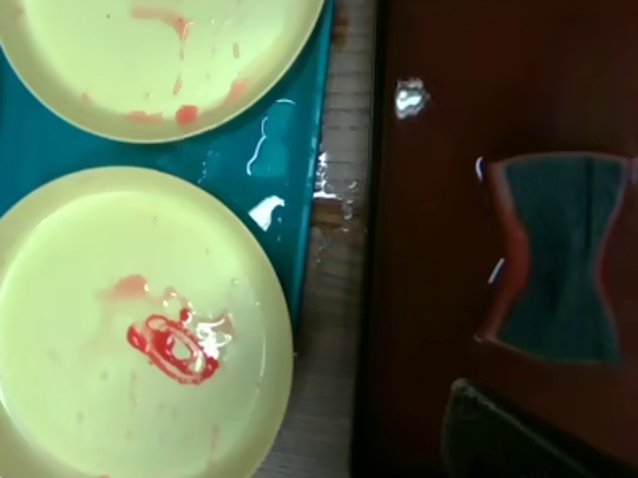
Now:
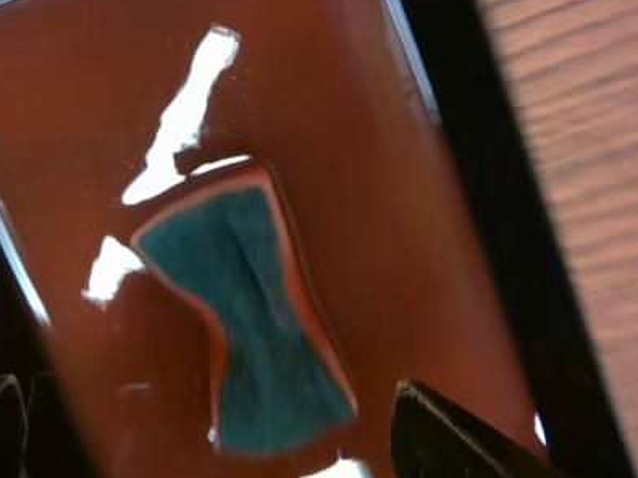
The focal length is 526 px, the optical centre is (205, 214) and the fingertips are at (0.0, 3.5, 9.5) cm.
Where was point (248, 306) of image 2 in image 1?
[579, 241]
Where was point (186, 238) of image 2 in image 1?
[554, 174]
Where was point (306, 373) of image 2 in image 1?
[593, 311]
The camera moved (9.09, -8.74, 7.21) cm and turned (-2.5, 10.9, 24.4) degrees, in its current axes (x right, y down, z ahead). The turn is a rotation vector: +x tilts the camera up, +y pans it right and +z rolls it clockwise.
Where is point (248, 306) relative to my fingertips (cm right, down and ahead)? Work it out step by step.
In image 1: (579, 241)
Lens distortion: small
With the camera's turn undone = (579, 241) rotated by (2.5, -10.9, -24.4) degrees = (425, 95)
Disparity in y = 95 - 306 = -211 px
Pixels from centre = 95 - 214 = -119 px
Depth = (focal length * move down - pixels from centre * move ahead) / disparity = (526 * (-8.74) - (-119) * 7.21) / (-211) = (-4597.24 - (-857.99)) / (-211) = -3739.25 / (-211) = 17.7 cm
Right of the camera = (x - centre x) * depth / focal length = (248 - 205) * 17.7 / 526 = 1.4 cm
Down from the camera = (y - centre y) * depth / focal length = (306 - 214) * 17.7 / 526 = 3.1 cm
From the fingertips = (right, down, depth) - fingertips = (1.4, 3.1, 17.7) - (0.0, 3.5, 9.5) = (1.4, -0.4, 8.2) cm
Would the fingertips close on that exact spot? no
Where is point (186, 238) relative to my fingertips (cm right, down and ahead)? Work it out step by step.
In image 1: (554, 174)
Lens distortion: small
With the camera's turn undone = (554, 174) rotated by (2.5, -10.9, -24.4) degrees = (383, 47)
Disparity in x = 383 - 186 = 197 px
Pixels from centre = 383 - 205 = 178 px
Depth = (focal length * move right - pixels from centre * move ahead) / disparity = (526 * 9.09 - 178 * 7.21) / 197 = (4781.34 - 1283.38) / 197 = 3497.96 / 197 = 17.8 cm
Right of the camera = (x - centre x) * depth / focal length = (186 - 205) * 17.8 / 526 = -0.6 cm
Down from the camera = (y - centre y) * depth / focal length = (238 - 214) * 17.8 / 526 = 0.8 cm
From the fingertips = (right, down, depth) - fingertips = (-0.6, 0.8, 17.8) - (0.0, 3.5, 9.5) = (-0.6, -2.7, 8.3) cm
Would the fingertips close on that exact spot? no
